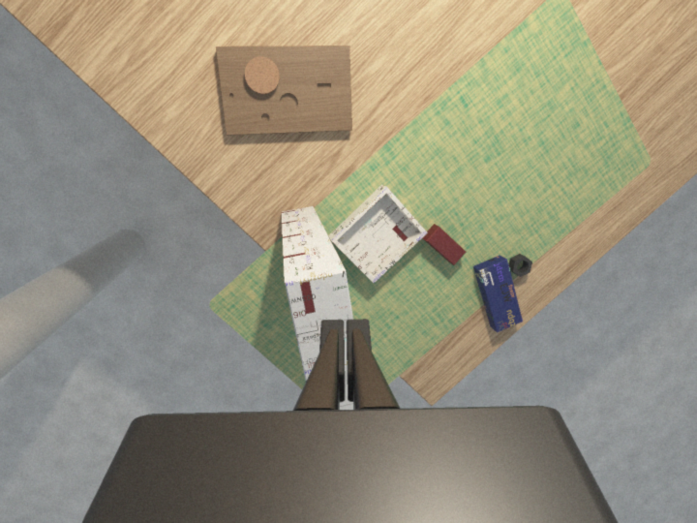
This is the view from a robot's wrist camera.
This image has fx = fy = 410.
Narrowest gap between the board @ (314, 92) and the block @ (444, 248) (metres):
0.155 m
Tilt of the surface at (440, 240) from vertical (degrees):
90 degrees
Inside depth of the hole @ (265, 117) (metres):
0.004 m
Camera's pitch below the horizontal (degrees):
71 degrees
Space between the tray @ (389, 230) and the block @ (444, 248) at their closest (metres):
0.008 m
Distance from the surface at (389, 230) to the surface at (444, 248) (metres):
0.073 m
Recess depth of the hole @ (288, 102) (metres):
0.004 m
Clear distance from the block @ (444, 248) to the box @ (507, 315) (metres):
0.032 m
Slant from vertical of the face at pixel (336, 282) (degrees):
90 degrees
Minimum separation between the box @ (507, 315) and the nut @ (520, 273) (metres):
0.006 m
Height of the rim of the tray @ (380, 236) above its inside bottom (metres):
0.019 m
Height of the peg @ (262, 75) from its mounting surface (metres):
0.007 m
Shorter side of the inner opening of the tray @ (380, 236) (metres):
0.067 m
